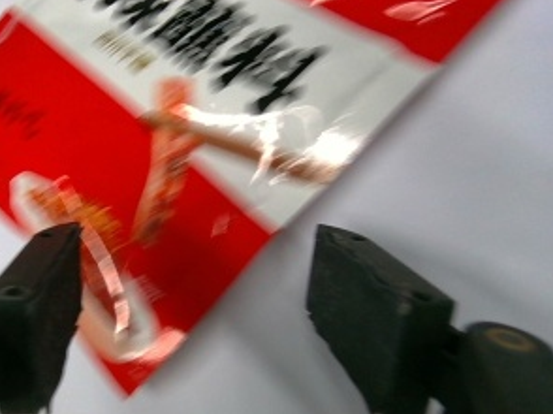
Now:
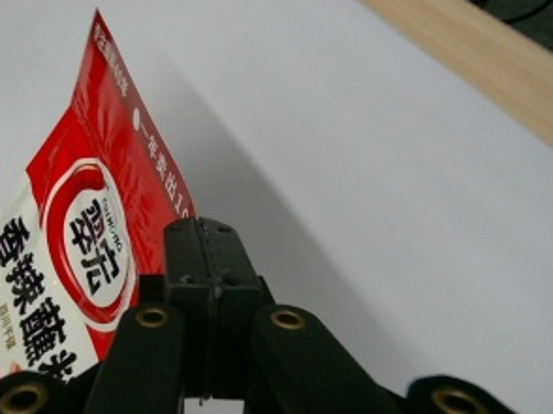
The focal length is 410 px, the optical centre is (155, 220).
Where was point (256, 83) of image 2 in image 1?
out of view
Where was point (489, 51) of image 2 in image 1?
out of view
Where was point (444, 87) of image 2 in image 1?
out of view
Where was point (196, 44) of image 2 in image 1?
out of view
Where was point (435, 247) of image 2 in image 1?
out of view
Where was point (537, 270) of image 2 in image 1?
out of view
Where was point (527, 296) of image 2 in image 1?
out of view
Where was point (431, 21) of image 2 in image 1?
out of view
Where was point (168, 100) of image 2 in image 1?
out of view
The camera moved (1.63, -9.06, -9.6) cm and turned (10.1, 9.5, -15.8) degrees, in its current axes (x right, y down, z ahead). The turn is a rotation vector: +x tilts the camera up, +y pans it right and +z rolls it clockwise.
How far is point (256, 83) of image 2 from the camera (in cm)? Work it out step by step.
Same point in image 1: out of view, so can't triangulate
Estimated depth ~ 30.6 cm
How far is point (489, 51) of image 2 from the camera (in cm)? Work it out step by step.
Same point in image 1: out of view, so can't triangulate
Estimated depth ~ 30.9 cm
